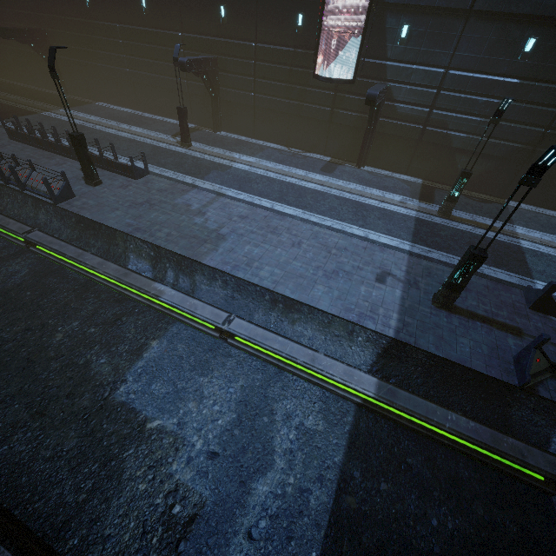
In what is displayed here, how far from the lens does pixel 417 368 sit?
8.85 m

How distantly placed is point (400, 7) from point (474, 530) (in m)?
22.0

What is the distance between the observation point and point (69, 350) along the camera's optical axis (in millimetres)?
8898

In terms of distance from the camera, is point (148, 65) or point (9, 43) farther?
point (9, 43)

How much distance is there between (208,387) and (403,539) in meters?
5.92

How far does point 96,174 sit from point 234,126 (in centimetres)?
1225

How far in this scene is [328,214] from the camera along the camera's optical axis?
14508 millimetres

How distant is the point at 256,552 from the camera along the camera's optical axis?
5879 mm

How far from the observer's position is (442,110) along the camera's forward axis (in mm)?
16547

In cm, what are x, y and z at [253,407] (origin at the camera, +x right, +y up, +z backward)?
(-72, -376, -805)

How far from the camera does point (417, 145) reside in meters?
18.3

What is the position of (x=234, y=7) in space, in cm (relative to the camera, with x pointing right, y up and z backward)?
(-276, 1738, -1786)

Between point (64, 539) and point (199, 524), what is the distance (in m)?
2.73

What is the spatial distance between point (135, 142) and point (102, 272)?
13712 mm

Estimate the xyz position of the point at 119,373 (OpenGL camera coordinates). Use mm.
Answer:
(-4839, -2903, -8484)

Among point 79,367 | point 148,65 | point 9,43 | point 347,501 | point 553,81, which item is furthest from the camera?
point 9,43

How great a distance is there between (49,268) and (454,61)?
73.7ft

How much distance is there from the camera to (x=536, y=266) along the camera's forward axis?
12.6m

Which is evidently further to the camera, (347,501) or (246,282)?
(246,282)

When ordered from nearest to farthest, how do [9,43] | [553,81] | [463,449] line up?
[463,449], [553,81], [9,43]

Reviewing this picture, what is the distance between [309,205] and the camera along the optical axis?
592 inches

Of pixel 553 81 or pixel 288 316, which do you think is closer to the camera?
pixel 288 316

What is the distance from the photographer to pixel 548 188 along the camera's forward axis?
16.6 meters
